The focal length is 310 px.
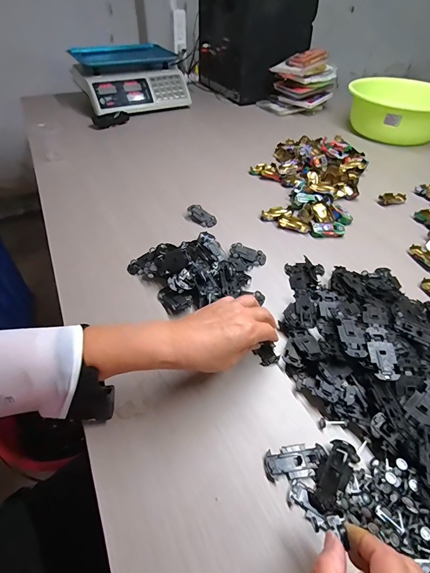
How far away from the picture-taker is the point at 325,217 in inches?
24.60

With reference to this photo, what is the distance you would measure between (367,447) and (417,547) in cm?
8.4

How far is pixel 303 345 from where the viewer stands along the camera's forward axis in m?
0.400

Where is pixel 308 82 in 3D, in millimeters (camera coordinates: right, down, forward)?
(302, -663, 1010)

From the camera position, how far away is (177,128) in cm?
106.0

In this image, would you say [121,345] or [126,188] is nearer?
[121,345]

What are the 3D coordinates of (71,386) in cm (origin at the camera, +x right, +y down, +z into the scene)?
(-13.2, 9.2, 28.7)

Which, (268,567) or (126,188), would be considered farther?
(126,188)

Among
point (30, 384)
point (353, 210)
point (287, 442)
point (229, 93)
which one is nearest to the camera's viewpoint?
point (30, 384)

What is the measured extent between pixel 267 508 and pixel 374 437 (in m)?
0.139

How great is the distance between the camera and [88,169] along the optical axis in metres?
0.899

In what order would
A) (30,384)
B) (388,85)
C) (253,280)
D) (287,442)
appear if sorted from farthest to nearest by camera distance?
(388,85) > (253,280) > (287,442) > (30,384)

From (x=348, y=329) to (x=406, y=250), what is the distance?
279 mm

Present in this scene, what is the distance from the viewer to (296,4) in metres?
1.006

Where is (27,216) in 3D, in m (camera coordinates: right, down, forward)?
(-1.064, -0.400, 1.766)

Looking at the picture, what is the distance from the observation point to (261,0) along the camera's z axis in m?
0.951

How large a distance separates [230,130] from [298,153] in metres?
0.379

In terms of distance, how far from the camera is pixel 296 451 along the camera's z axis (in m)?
0.328

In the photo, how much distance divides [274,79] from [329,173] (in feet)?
2.134

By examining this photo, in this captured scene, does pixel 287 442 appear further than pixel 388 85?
No

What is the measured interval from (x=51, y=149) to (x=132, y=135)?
311 millimetres

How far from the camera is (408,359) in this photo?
1.194 feet

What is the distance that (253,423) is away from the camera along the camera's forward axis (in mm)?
349
